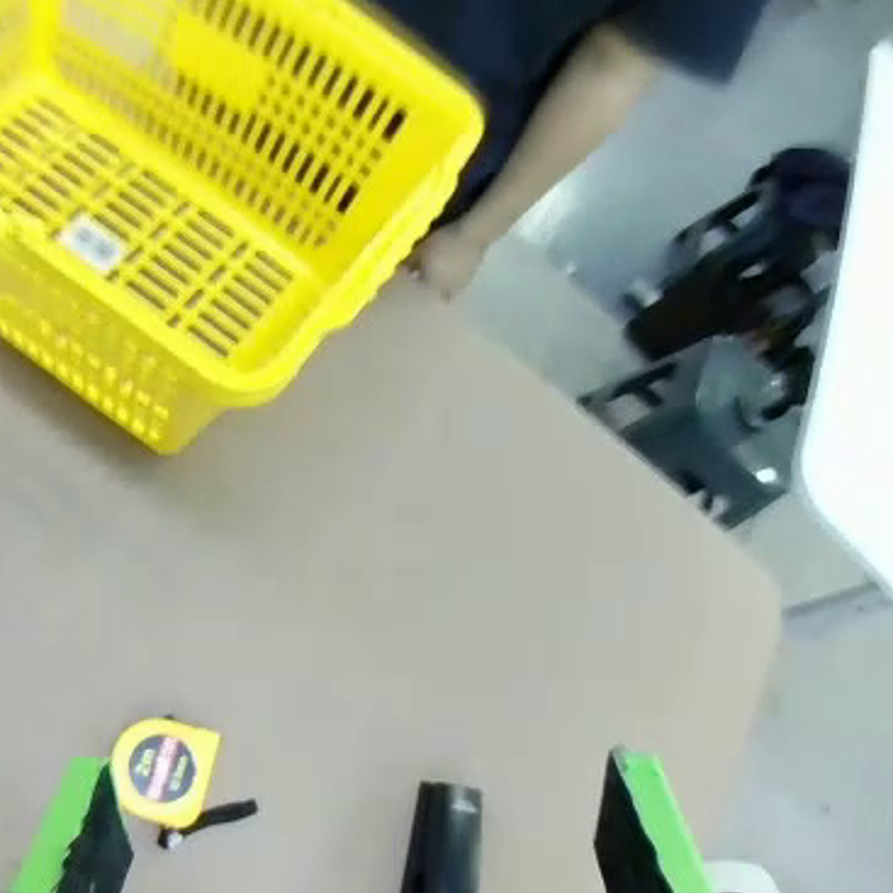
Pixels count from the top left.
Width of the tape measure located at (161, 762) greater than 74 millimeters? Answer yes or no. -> No.
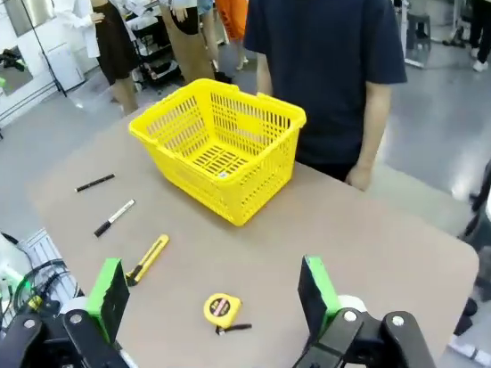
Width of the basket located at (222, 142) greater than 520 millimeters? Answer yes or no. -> No.
